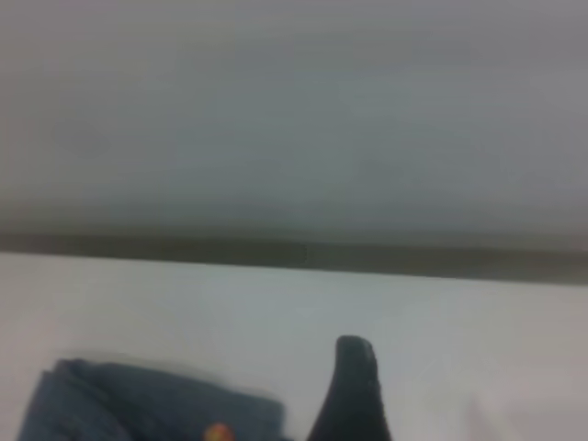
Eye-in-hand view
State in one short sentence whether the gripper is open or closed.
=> I can't tell, because too little of the gripper is visible.
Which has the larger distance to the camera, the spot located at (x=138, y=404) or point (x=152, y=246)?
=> Point (x=152, y=246)
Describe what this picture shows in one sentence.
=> A blurry view shows a dark blue-grey fabric-like item, a small orange object and a black finger-like shape at the bottom, against a pale surface with a dark strip and a grey area above it.
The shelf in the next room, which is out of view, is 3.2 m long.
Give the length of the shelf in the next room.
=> The shelf in the next room is 3.2 m long.
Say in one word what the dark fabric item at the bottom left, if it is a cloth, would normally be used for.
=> Wiping
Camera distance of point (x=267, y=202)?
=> About 636 millimetres
